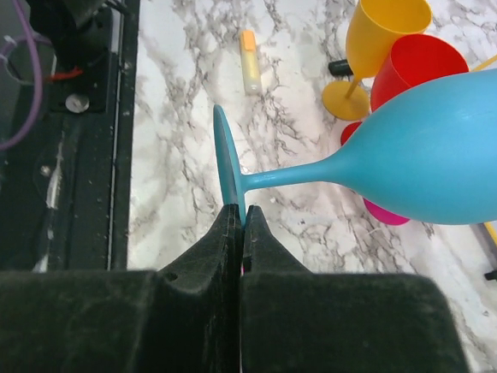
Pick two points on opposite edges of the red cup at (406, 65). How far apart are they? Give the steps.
Physical span ≈ 8.6 cm
Edges: (374, 79), (452, 47)
Apparent span = sqrt((452 - 374)^2 + (79 - 47)^2) = 84 px
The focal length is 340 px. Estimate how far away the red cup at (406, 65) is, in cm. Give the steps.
Distance from the camera = focal length * physical span / apparent span = 340 * 8.6 / 84 = 34.8 cm
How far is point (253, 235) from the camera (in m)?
0.103
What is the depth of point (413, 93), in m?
0.160
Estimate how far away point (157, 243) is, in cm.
38.9
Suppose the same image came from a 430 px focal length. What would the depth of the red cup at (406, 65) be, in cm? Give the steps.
Distance from the camera = focal length * physical span / apparent span = 430 * 8.6 / 84 = 44.0 cm
